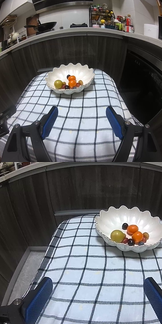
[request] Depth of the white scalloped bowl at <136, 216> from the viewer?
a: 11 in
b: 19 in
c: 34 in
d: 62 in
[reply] b
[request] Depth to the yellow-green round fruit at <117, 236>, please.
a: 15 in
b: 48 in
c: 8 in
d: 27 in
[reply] a
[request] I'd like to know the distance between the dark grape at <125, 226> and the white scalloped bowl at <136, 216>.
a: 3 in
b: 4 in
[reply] b
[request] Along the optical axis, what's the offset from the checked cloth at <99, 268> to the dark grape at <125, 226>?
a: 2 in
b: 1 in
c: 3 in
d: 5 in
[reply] d
